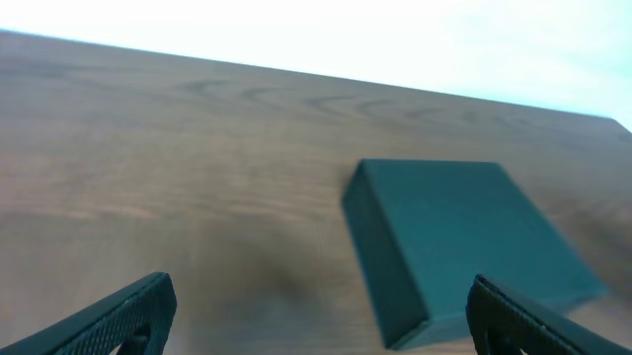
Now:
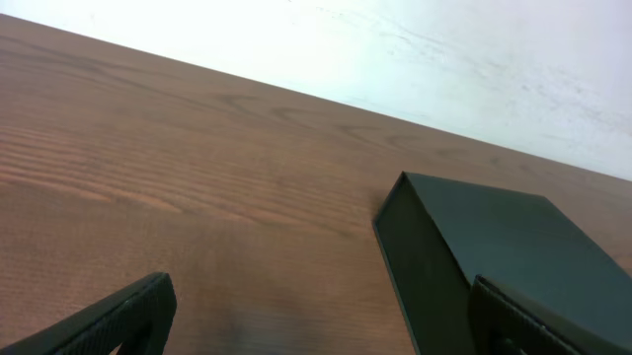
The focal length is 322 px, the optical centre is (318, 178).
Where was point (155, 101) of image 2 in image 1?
[123, 102]
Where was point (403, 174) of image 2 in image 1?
[361, 161]
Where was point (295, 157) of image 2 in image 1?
[266, 143]
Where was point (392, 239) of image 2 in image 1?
[356, 219]
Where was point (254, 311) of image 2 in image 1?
[235, 300]
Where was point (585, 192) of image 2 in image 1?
[553, 137]
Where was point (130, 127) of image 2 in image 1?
[104, 137]
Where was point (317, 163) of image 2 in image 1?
[287, 146]
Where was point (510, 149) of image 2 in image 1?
[483, 99]
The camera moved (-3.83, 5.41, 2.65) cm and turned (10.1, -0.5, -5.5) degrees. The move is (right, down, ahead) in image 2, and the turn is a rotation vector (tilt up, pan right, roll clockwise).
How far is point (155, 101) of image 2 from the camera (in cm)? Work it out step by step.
In image 1: (123, 102)
Lens distortion: small
With the camera's turn undone = (123, 102) rotated by (-10.1, 0.5, 5.5) degrees = (138, 143)
Shift in y = 143 - 101 = 42 px
Pixels from centre = 143 - 178 = -35 px
Depth = (focal length * move down - pixels from centre * move ahead) / shift = (322 * 5.41 - (-35) * 2.65) / 42 = (1742.02 - (-92.75)) / 42 = 1834.77 / 42 = 43.7 cm
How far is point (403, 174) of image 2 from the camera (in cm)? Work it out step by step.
In image 1: (361, 161)
Lens distortion: small
With the camera's turn undone = (361, 161) rotated by (-10.1, 0.5, 5.5) degrees = (363, 222)
Shift in y = 222 - 174 = 48 px
Pixels from centre = 222 - 178 = 44 px
Depth = (focal length * move down - pixels from centre * move ahead) / shift = (322 * 5.41 - 44 * 2.65) / 48 = (1742.02 - 116.6) / 48 = 1625.42 / 48 = 33.9 cm
